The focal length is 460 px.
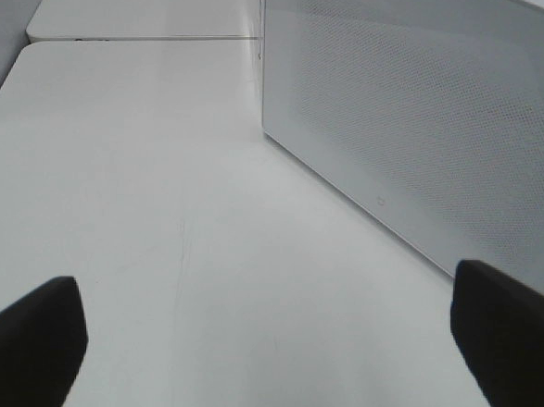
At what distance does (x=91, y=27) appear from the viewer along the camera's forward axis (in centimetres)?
70.6

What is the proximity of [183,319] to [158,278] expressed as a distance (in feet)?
0.16

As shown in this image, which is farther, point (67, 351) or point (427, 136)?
point (427, 136)

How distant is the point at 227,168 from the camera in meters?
0.52

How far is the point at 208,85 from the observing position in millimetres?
618

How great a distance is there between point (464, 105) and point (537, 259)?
4.88 inches

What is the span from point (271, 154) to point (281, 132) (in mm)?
34

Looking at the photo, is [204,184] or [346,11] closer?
[346,11]

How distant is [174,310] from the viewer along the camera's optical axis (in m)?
0.41

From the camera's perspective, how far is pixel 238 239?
457 mm

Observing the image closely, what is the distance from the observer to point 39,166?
51.4cm

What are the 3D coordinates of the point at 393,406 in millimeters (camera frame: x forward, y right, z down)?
(359, 93, 156)

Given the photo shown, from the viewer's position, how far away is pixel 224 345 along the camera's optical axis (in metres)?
0.39

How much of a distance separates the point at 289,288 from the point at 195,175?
6.84 inches

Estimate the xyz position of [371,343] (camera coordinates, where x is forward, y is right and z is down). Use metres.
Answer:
(0.390, 0.083, 0.118)

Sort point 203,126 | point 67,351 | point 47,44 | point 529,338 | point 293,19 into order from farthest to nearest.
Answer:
point 47,44 > point 203,126 > point 293,19 > point 67,351 > point 529,338

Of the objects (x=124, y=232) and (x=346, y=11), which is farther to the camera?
(x=124, y=232)

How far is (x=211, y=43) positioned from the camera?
0.68 meters

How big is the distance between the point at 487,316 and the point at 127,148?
49.1 cm

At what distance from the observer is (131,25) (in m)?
0.71

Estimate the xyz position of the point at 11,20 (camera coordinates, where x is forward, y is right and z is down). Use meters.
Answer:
(0.651, -0.372, -0.262)

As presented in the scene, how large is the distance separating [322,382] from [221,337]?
0.09 metres

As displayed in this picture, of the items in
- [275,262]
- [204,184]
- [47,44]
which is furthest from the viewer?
[47,44]
